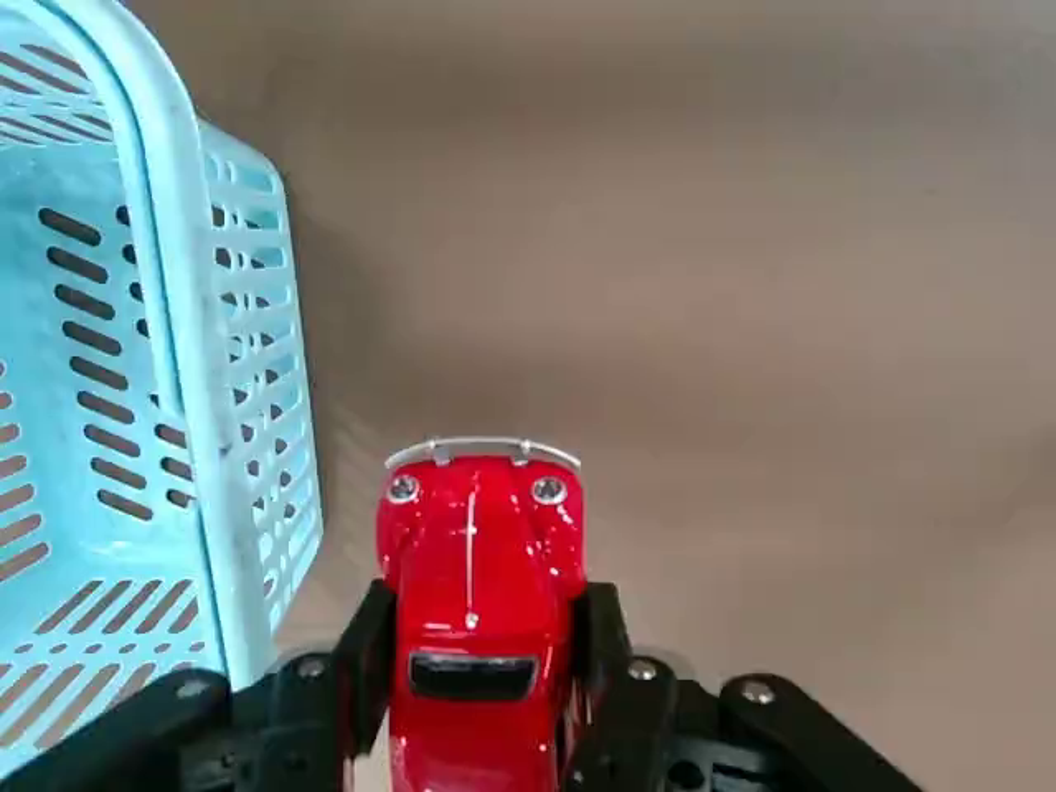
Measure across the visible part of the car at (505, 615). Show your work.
Physical size ≈ 3.6 cm
Endpoints: (395, 615), (573, 615)
Apparent size = 573 - 395 = 178 px
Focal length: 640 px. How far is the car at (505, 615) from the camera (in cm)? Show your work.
Distance = focal length · physical size / apparent size = 640 · 3.6 / 178 = 12.9 cm
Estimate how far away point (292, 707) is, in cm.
9.6
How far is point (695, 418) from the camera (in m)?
0.397
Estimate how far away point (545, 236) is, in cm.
37.2
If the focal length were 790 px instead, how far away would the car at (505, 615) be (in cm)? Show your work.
Distance = focal length · physical size / apparent size = 790 · 3.6 / 178 = 16.0 cm
